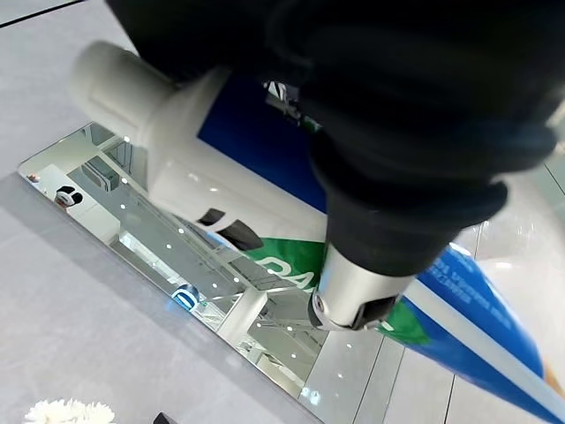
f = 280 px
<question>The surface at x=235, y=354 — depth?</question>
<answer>About 17.8 in.</answer>
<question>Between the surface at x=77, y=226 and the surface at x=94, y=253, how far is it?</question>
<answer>About 1.7 in.</answer>
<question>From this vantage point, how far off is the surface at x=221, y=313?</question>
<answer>About 17.9 in.</answer>
